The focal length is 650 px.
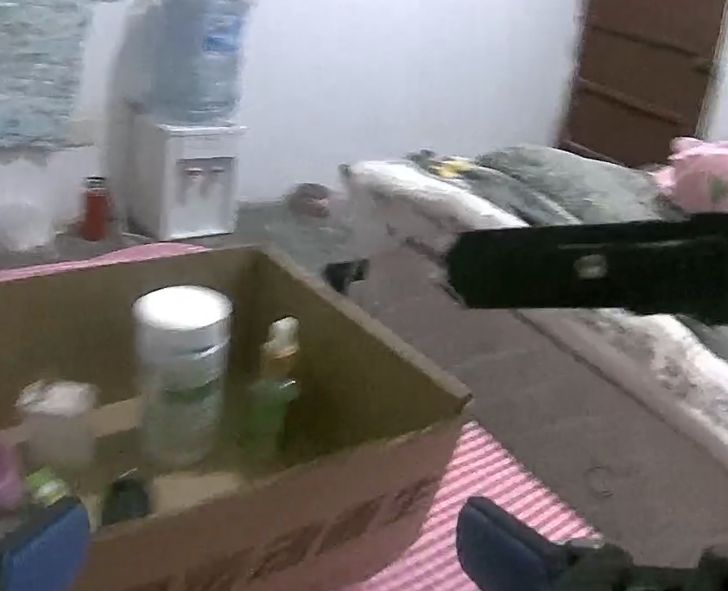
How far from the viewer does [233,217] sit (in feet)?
6.636

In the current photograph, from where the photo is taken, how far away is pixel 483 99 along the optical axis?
109.80 inches

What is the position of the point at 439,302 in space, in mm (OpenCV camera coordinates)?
(102, 8, 869)

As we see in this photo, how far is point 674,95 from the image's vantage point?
2674mm

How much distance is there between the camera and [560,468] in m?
0.745

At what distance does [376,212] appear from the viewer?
912 millimetres

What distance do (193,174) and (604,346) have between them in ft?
4.809

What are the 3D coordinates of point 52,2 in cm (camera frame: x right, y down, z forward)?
(-84.5, -86.1, 154.3)

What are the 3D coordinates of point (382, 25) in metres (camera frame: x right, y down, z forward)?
(0.096, -1.021, 2.296)

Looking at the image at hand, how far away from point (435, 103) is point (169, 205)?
129.5cm

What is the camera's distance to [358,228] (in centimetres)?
96.0

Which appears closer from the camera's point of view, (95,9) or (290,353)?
(290,353)

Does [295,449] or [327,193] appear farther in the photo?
[327,193]

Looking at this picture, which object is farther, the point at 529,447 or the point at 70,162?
the point at 70,162

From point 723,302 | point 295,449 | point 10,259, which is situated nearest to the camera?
point 723,302

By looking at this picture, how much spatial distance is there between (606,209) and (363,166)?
1.221 ft

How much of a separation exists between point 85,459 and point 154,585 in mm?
166

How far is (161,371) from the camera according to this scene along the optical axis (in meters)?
0.362

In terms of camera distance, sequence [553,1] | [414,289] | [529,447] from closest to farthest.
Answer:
[529,447]
[414,289]
[553,1]

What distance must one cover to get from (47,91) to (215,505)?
1.789 m

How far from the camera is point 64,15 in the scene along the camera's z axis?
1.583 meters

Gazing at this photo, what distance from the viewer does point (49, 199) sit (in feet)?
5.933

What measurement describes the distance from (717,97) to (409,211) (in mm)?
2452
